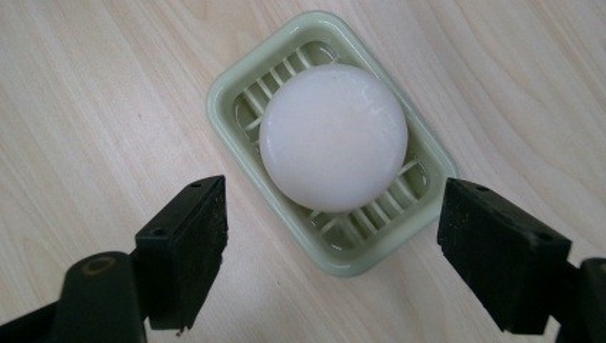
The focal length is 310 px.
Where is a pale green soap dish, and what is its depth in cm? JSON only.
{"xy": [348, 240], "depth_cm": 16.7}
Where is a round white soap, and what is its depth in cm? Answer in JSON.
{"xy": [333, 135], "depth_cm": 13.0}
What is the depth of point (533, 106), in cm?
18.0
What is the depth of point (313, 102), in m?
0.131
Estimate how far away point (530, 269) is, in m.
0.064
